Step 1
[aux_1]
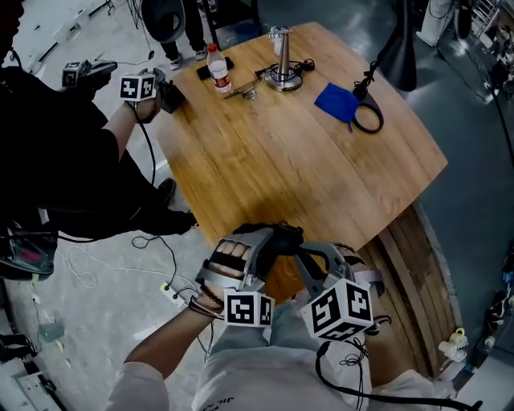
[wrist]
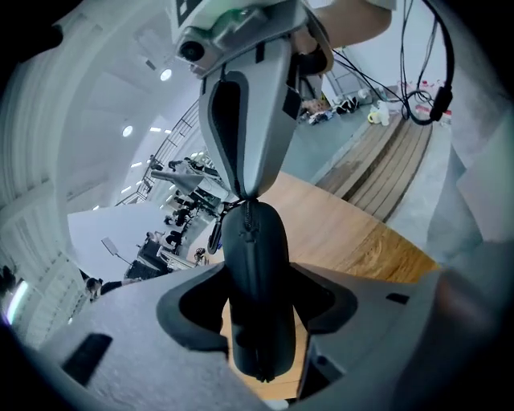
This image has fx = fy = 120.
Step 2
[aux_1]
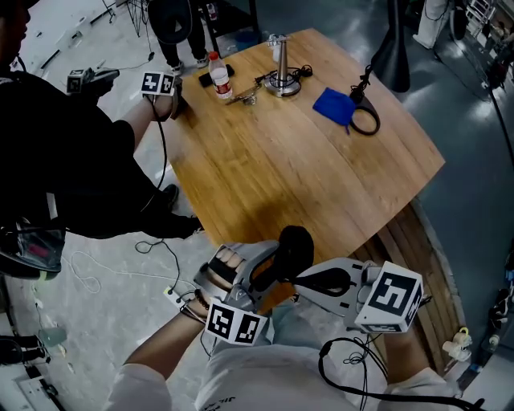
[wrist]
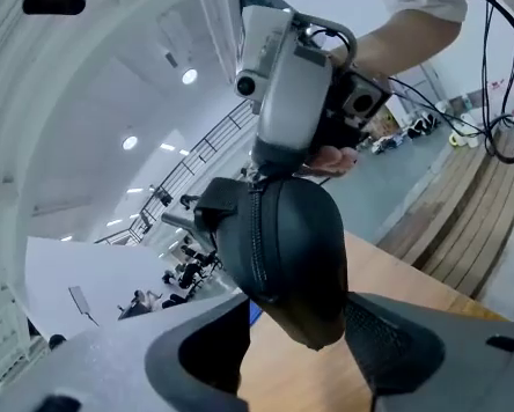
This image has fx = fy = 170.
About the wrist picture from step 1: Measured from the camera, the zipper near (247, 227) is 0.08 m away.
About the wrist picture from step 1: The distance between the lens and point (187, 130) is 4.71 m.
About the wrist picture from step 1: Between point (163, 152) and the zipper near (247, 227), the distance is 6.92 m.
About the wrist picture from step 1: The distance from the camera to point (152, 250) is 2.59 m.
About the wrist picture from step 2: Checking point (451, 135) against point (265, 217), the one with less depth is point (265, 217).
